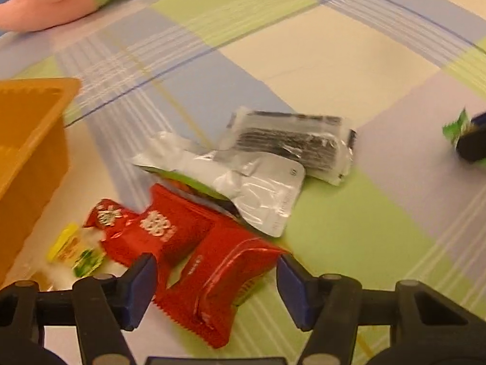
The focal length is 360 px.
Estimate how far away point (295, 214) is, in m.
0.213
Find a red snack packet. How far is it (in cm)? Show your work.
Pixel: (232, 256)
Endpoints: (187, 328), (248, 230)
Size in pixels = sqrt((248 - 187)^2 + (328 - 230)^2) = 115 px
Actual size ≈ 5.8 cm
Distance = focal length * actual size / size in pixels = 360 * 5.8 / 115 = 18.2 cm
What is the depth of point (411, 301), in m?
0.078
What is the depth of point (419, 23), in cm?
32.0
